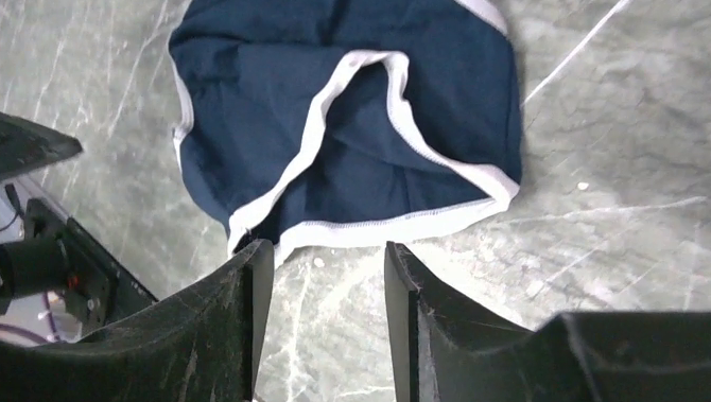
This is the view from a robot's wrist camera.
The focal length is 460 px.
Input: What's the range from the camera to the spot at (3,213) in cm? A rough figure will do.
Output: about 62 cm
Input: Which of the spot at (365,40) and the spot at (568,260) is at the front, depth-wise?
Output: the spot at (568,260)
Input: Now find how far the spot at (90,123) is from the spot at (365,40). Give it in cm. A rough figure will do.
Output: about 35 cm
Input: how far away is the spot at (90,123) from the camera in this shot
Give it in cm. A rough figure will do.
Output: about 47 cm
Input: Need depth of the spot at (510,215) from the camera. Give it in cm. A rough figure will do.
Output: about 24 cm
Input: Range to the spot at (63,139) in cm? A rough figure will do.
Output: about 29 cm
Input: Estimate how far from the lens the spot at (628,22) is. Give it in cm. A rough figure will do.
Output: about 20 cm
